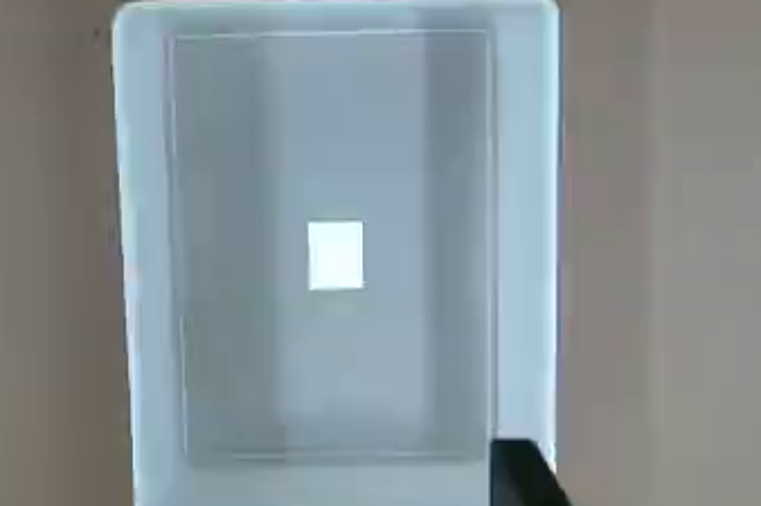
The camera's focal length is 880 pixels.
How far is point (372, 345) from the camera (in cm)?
58.2
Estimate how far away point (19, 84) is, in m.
0.57
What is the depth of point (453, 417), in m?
0.58
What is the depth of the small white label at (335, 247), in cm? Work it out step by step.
Physical span ~ 4.5 cm
Endpoints: (335, 221), (335, 288)
Apparent span = 288 - 221 = 67 px
Depth = focal length * physical span / apparent span = 880 * 4.5 / 67 = 59.1 cm
